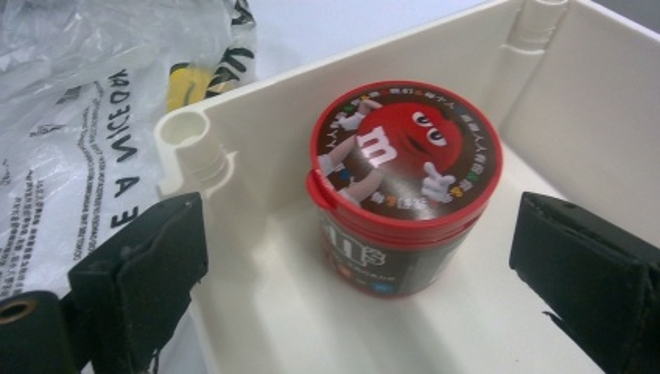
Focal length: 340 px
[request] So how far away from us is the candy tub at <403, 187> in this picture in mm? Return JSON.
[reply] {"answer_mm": 103}
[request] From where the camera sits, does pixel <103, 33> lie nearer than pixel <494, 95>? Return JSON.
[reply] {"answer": false}
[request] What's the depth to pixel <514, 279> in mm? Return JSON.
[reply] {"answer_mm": 161}
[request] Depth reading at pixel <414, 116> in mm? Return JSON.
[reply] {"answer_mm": 119}
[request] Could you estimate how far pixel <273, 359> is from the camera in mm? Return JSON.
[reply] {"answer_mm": 144}
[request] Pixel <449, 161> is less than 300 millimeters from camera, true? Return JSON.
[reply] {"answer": true}
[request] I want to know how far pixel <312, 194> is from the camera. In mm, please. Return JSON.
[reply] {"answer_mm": 113}
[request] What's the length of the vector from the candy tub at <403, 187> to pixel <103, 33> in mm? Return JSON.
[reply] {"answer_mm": 253}
